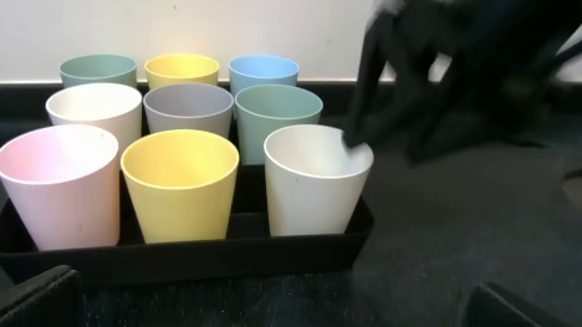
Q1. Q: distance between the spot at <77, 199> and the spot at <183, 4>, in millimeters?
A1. About 274mm.

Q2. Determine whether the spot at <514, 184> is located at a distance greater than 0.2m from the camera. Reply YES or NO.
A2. YES.

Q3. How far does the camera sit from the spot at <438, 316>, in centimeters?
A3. Somewhere near 28cm.

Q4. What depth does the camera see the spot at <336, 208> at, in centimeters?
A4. I'd estimate 27cm.

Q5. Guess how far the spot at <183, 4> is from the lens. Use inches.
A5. Maybe 17in.

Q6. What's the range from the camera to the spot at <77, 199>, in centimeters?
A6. The depth is 24cm.

